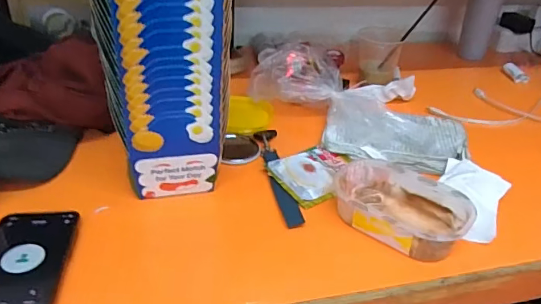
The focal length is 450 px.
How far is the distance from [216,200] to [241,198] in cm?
3.2

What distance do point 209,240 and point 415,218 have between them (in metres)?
0.255

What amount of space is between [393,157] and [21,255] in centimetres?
46.0

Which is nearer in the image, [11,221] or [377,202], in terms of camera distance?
[11,221]

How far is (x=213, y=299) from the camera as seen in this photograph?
590 millimetres

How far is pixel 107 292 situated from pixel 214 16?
1.094 ft

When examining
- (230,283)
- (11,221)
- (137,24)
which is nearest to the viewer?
(137,24)

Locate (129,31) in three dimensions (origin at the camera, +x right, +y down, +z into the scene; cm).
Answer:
(-12.5, -10.7, 40.2)

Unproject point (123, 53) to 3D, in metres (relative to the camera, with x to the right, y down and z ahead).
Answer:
(-0.135, -0.091, 0.415)

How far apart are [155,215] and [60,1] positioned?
0.406 metres

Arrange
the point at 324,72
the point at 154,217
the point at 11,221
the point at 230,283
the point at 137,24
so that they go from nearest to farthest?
the point at 137,24 < the point at 11,221 < the point at 154,217 < the point at 230,283 < the point at 324,72

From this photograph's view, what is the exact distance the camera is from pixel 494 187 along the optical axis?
568mm

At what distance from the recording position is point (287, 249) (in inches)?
23.39

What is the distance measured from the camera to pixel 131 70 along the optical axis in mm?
427

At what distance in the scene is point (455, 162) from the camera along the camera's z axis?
60.6 cm

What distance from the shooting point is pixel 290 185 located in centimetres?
56.1

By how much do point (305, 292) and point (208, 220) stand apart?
15.9 centimetres

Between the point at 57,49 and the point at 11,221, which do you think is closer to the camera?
the point at 11,221

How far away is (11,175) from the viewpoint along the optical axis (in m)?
0.536

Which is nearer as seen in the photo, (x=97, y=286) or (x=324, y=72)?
(x=97, y=286)

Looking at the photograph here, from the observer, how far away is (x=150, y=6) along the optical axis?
39.1 centimetres

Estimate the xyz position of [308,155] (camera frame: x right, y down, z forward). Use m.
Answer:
(0.052, 0.004, 0.606)

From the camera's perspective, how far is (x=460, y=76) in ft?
3.110
